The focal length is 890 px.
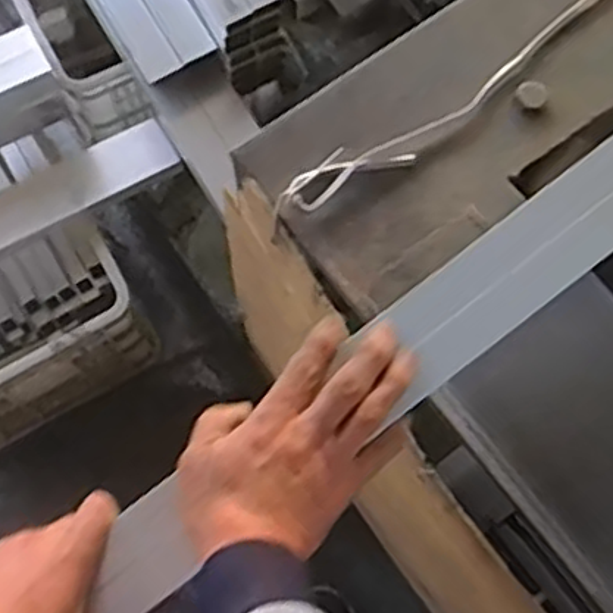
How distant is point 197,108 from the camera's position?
120.3 centimetres

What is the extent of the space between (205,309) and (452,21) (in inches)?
32.58

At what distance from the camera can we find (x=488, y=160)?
68.6 centimetres

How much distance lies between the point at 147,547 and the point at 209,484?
0.245 feet

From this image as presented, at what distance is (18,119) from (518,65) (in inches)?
29.70

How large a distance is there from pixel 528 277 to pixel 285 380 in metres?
0.17

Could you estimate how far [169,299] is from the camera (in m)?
1.49

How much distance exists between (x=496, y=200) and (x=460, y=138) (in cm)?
5.8

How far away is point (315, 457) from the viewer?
540 millimetres

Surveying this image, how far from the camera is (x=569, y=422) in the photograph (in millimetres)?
624

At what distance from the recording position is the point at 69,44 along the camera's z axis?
4.851 feet

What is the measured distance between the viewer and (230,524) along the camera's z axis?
0.51 meters

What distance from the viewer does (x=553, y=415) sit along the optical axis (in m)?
0.63

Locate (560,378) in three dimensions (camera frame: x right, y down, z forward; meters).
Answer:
(0.183, 0.052, 0.636)

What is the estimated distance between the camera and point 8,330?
1.27 metres

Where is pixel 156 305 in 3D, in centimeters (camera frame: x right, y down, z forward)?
(-25.1, -0.1, 148.7)

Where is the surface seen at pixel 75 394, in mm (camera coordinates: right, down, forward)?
(-357, 138, 1370)

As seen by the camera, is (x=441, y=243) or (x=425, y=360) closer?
(x=425, y=360)

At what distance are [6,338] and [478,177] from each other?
0.83 m

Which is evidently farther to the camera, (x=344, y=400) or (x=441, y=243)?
(x=441, y=243)
